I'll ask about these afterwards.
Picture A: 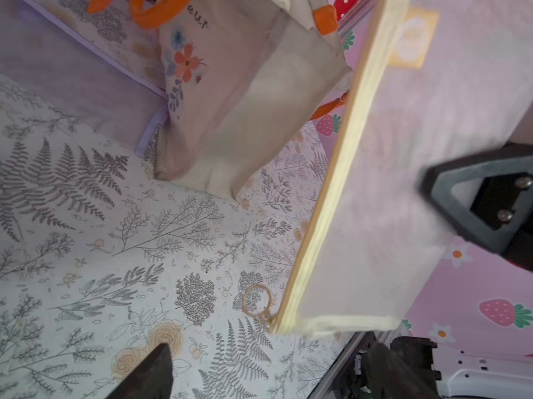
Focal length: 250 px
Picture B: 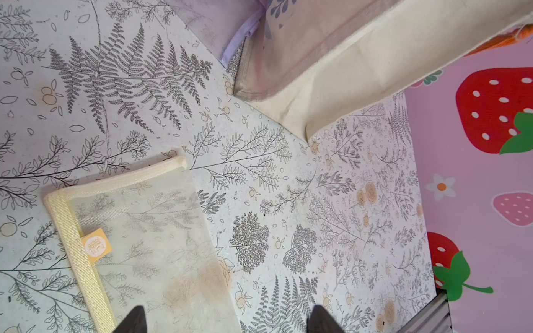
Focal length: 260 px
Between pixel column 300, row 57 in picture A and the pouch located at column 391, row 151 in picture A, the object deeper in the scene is pixel column 300, row 57 in picture A.
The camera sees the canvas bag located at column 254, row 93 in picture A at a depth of 28.2 centimeters.
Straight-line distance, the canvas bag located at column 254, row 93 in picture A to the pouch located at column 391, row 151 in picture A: 18.8 centimeters.
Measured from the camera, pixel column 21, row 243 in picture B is 15.8 centimeters away.
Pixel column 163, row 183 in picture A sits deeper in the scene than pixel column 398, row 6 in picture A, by 26.5 centimeters.
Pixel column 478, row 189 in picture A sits 16.3 centimeters from the camera.
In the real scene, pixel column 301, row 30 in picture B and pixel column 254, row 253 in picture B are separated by 22.9 centimeters, point to point.
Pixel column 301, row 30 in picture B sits 26.3 centimeters from the camera.
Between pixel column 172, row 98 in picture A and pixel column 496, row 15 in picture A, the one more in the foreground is pixel column 496, row 15 in picture A.
